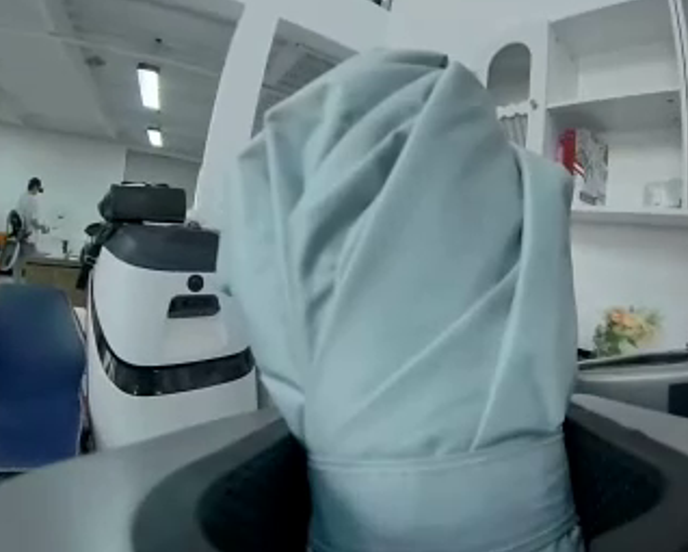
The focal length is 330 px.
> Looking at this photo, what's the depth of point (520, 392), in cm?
7.5
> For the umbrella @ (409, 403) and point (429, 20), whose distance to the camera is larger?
point (429, 20)
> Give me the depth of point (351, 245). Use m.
0.084
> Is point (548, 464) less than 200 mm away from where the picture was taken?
Yep
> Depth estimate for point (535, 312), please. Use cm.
7.7
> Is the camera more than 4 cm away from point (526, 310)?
Yep
